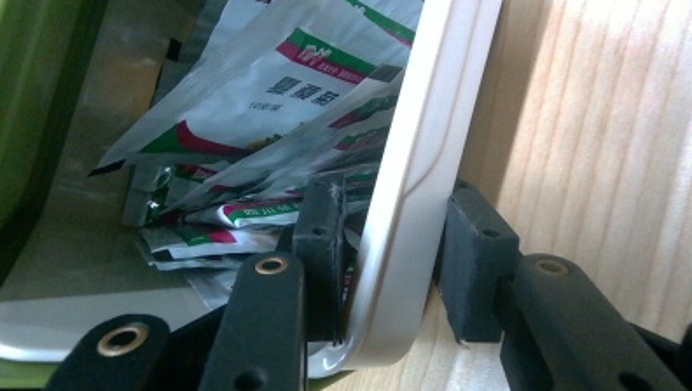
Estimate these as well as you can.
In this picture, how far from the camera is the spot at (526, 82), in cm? Depth: 12.7 centimetres.
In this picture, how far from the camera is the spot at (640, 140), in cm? Depth: 9.7 centimetres.
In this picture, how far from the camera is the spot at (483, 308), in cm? Depth: 7.2 centimetres.
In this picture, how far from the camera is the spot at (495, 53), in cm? Depth: 14.1 centimetres.
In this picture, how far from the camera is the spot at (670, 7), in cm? Depth: 9.9 centimetres.
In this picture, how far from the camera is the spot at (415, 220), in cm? Depth: 7.8 centimetres.
